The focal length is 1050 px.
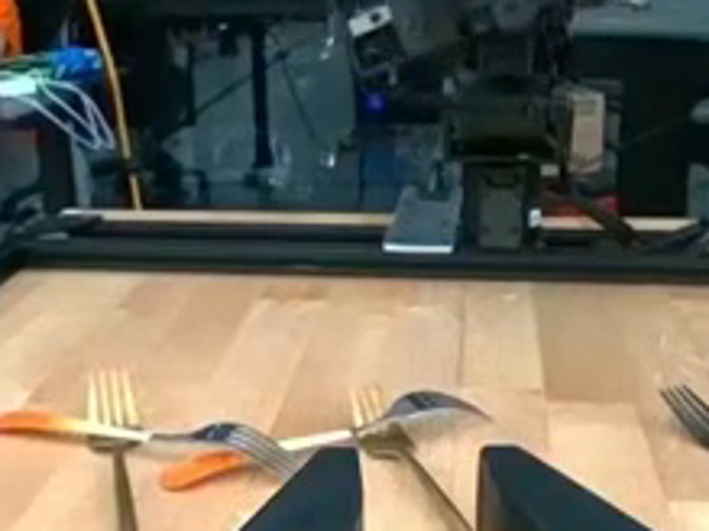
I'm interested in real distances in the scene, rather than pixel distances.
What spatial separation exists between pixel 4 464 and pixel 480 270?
1.228 feet

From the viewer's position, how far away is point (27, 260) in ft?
2.63

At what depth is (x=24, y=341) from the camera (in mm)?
653

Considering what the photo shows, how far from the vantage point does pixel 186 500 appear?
0.47 metres

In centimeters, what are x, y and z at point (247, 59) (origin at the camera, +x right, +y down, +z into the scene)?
(-34.9, -66.1, 340.9)

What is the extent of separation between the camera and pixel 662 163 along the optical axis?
3.650 feet

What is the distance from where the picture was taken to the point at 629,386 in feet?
1.90

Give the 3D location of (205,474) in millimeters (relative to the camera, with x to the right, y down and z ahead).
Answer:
(-70, 98, 484)

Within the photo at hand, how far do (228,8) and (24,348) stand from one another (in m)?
2.84

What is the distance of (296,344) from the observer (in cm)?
64.1

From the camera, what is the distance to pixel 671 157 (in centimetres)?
110.7

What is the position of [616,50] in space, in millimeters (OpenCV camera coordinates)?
(267, -220, 1093)

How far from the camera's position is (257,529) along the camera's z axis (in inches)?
3.24

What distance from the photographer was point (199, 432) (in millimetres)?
518

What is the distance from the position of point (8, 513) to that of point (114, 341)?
20.6cm
